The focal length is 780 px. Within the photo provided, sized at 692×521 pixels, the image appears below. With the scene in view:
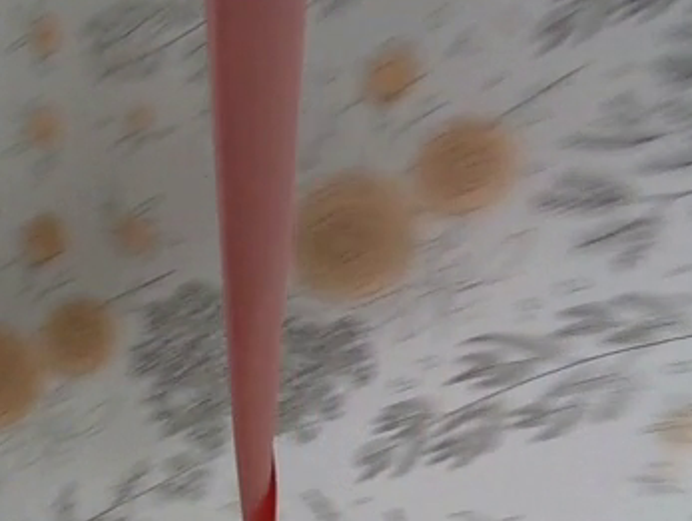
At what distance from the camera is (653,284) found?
0.771 feet

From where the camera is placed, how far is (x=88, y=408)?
0.892 feet

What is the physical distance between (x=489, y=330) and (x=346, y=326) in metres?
0.045

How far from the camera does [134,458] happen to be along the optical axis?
26.6 cm

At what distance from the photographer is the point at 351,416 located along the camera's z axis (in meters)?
0.251

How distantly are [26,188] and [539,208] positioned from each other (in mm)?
184

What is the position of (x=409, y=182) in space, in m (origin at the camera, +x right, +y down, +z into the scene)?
(0.019, -0.024, 0.253)

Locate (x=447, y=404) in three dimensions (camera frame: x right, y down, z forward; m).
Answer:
(0.031, 0.045, 0.244)

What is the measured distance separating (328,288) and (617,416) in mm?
94

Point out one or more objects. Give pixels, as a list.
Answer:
- folded pink paper (256,126)

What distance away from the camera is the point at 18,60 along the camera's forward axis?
11.46 inches

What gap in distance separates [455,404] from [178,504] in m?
0.101

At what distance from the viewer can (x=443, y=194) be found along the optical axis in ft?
0.822

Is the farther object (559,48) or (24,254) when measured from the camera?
(24,254)

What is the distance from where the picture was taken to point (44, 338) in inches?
10.96

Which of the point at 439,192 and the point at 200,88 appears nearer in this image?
the point at 439,192

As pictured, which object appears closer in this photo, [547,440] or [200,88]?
[547,440]

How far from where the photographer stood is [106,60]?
0.282 metres
